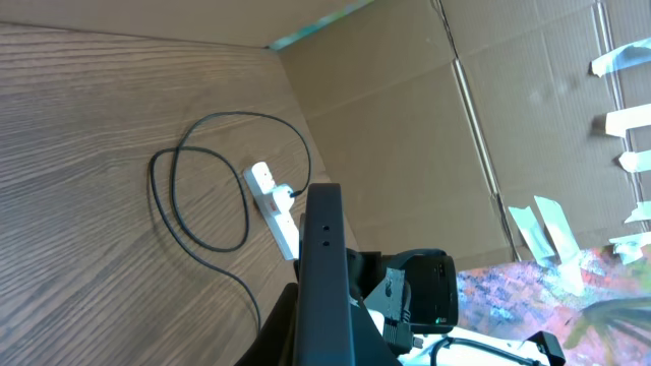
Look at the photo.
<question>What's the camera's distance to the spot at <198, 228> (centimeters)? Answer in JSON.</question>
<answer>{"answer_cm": 49.8}</answer>
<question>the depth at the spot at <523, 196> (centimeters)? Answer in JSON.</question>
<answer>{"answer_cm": 89.2}</answer>
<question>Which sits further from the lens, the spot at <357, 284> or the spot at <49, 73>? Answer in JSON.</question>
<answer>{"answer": "spot at <49, 73>"}</answer>
